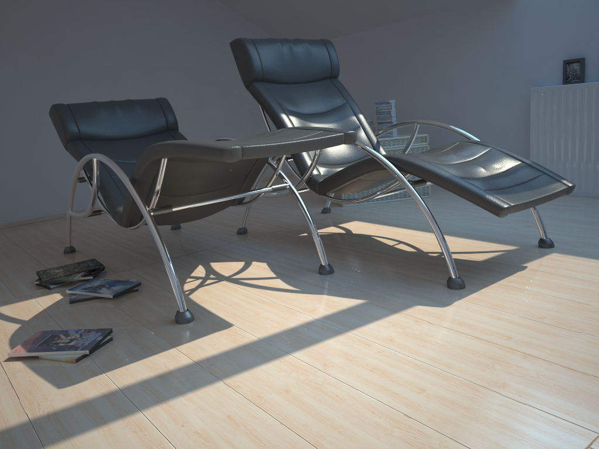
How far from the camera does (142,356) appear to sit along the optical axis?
5.93ft

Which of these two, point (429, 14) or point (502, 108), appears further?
point (429, 14)

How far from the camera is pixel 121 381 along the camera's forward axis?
165 centimetres

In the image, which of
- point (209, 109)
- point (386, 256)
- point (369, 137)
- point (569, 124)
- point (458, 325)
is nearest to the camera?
point (458, 325)

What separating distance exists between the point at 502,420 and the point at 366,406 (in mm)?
340

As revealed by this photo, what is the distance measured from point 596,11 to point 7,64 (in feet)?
15.1

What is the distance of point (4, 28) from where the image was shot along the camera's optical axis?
4.38 metres

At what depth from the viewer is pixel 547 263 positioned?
2399 mm

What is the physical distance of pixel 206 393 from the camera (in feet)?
5.02

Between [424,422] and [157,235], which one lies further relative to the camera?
[157,235]

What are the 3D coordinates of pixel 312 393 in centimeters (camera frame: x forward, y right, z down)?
(148, 4, 48)

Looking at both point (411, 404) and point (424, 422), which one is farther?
point (411, 404)

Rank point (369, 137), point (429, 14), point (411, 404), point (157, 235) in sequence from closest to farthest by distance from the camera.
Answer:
point (411, 404) < point (157, 235) < point (369, 137) < point (429, 14)

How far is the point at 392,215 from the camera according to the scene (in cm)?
369

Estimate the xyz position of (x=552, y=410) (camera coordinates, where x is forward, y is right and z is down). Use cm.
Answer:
(130, 64, 47)

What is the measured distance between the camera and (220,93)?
5.69 meters

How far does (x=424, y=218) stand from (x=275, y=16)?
3.13 metres

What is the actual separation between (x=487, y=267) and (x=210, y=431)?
1578 millimetres

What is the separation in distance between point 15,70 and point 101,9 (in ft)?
3.20

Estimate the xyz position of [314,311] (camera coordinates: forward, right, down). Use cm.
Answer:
(208, 6, 35)

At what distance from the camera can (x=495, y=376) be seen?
1484 millimetres

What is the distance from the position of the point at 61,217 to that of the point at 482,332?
165 inches

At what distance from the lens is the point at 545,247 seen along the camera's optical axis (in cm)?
262
